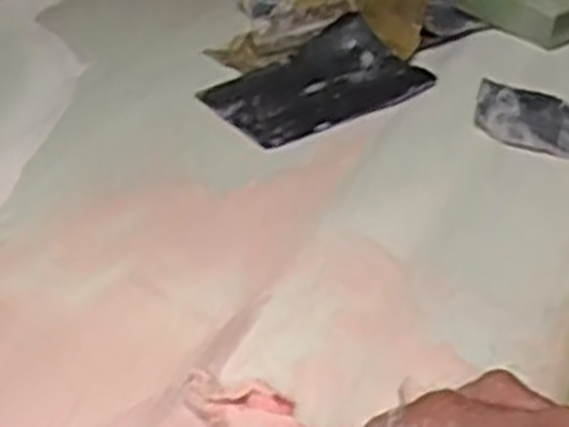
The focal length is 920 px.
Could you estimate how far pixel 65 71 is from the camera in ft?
2.413

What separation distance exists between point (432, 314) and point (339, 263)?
5.7 centimetres

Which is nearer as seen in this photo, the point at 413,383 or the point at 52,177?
the point at 413,383

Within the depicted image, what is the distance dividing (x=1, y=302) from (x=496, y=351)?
25.8cm

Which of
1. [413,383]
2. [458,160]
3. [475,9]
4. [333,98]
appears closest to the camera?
[413,383]

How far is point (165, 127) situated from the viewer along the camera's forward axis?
2.145 feet

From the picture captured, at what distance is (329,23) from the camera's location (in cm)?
70.1

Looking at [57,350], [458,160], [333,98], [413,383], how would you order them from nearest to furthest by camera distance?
[413,383] < [57,350] < [458,160] < [333,98]

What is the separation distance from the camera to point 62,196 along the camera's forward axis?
1.886 feet

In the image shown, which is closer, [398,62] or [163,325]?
[163,325]

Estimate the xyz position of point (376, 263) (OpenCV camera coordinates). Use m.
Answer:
(0.048, 0.026, 0.480)

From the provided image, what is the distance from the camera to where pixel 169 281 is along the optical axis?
494 mm

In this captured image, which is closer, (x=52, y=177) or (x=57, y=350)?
(x=57, y=350)

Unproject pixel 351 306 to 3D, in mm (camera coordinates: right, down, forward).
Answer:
(33, 46, 454)

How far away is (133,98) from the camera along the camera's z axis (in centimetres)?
69.4

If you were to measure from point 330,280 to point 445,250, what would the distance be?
6.9cm

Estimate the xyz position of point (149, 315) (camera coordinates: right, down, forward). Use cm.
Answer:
(-7.0, 5.3, 47.4)

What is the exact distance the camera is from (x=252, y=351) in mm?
429

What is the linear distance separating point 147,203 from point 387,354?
0.666 ft

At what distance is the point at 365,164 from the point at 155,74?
24.4cm

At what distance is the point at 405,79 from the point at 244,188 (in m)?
0.157

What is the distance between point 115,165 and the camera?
0.615 metres

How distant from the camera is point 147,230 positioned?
0.539 meters
